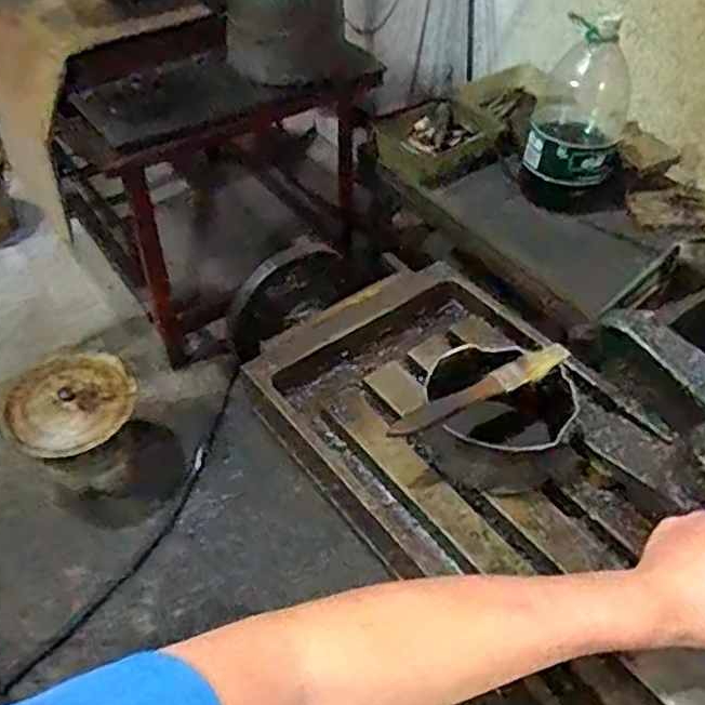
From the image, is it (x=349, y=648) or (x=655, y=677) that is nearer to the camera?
(x=349, y=648)

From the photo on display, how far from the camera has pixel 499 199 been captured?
1.599 m

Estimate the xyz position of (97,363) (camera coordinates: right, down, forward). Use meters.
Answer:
(-0.518, 0.023, 1.415)

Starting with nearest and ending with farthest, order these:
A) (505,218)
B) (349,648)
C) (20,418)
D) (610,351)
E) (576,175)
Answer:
1. (349,648)
2. (610,351)
3. (20,418)
4. (576,175)
5. (505,218)

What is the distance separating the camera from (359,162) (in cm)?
171.1

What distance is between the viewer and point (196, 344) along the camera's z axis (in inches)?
71.13

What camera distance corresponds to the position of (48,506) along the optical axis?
4.969 feet

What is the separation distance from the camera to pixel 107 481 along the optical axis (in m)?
1.510

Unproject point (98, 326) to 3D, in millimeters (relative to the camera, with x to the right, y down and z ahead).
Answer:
(-745, -78, 2043)

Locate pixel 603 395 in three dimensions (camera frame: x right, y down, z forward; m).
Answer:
(0.213, 0.036, 0.607)

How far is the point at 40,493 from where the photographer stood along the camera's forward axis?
4.984ft

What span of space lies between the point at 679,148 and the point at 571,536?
146.3 centimetres

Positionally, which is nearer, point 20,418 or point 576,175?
point 20,418

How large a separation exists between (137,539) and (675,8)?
1646 mm

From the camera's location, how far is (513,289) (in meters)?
1.681

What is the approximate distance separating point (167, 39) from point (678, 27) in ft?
3.724

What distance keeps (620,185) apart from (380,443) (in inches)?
45.57

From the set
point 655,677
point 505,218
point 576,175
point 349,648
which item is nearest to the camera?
point 349,648

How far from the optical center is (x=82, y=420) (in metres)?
1.343

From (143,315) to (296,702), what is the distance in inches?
61.43

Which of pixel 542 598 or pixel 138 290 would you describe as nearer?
pixel 542 598

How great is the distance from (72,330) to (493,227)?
4.028ft

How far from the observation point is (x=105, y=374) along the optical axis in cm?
139.6
